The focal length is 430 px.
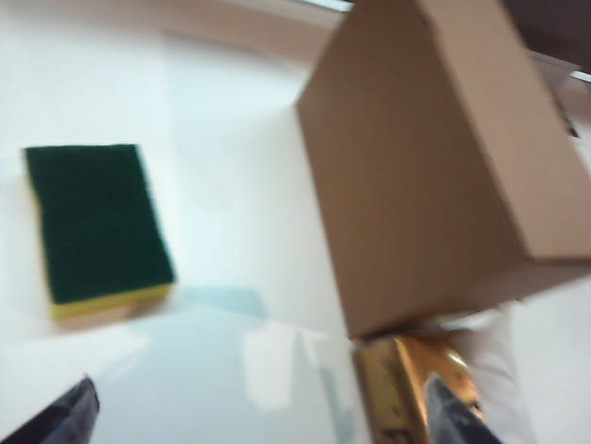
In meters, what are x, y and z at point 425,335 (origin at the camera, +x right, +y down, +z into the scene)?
(0.092, 0.080, 0.301)

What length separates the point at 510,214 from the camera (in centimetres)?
20.9

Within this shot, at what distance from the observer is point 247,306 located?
31.3cm

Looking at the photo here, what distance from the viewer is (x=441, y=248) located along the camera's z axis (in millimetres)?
247

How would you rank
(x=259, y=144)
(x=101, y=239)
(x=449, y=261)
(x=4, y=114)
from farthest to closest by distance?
(x=259, y=144) > (x=4, y=114) > (x=101, y=239) > (x=449, y=261)

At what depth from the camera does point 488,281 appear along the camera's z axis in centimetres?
22.0

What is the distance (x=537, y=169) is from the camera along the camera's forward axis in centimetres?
23.7

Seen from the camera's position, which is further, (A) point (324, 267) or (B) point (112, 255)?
(A) point (324, 267)

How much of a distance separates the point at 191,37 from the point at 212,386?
313 millimetres

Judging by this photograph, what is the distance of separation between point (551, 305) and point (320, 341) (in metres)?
0.305

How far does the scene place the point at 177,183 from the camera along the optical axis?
332mm

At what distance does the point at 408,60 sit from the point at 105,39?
0.252 m

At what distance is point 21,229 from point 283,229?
0.600ft

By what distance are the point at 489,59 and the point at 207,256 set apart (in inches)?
9.13

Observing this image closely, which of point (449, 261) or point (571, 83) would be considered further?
point (571, 83)

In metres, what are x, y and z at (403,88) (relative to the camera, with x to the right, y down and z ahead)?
(0.070, -0.086, 0.276)

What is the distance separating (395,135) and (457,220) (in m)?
0.077

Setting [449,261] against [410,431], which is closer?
[449,261]

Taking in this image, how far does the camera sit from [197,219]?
1.069 ft

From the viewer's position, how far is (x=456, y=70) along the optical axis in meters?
0.247

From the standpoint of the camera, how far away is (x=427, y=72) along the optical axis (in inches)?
10.12

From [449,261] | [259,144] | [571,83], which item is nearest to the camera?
[449,261]

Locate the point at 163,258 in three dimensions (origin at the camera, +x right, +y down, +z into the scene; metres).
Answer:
(-0.084, 0.023, 0.272)
